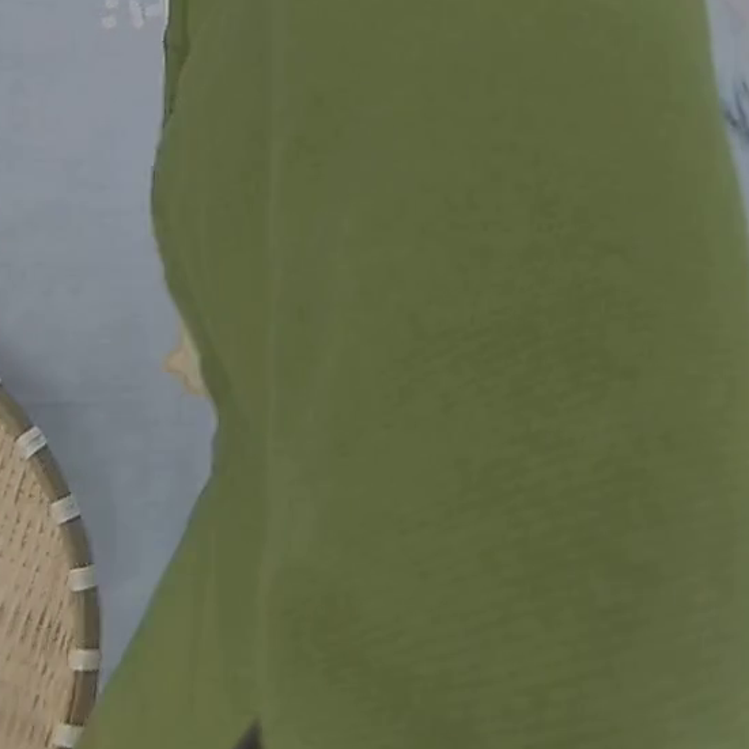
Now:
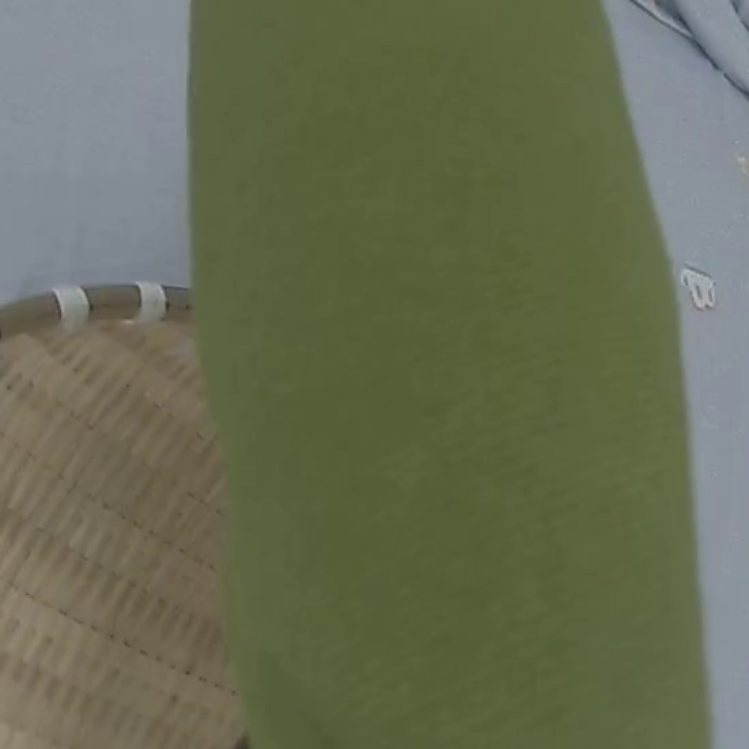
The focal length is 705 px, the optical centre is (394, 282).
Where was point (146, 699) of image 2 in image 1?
out of view
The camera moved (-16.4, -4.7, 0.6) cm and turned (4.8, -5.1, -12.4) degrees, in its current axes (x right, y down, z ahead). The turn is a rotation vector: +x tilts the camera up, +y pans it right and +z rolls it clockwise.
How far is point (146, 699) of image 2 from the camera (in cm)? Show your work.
Same point in image 1: out of view, so can't triangulate
Depth ≈ 23.4 cm
